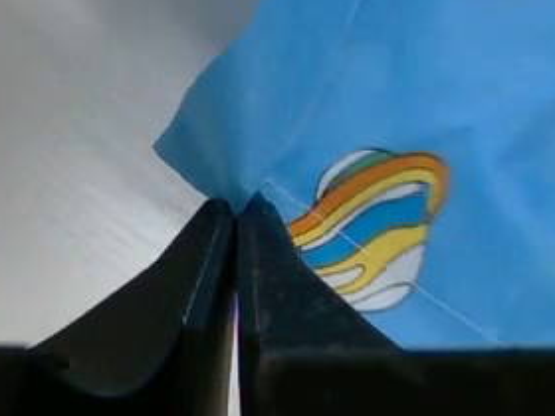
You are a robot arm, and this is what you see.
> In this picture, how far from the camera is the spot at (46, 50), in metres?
Around 0.179 metres.
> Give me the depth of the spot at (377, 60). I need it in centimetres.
Its depth is about 19.3 centimetres.
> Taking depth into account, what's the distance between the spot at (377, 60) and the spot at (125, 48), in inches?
About 2.5 inches apart.
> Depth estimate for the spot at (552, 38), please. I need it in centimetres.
Estimated at 19.4 centimetres.
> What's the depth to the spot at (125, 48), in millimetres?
The depth is 182 millimetres.
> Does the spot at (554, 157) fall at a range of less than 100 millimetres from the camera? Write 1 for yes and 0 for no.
0
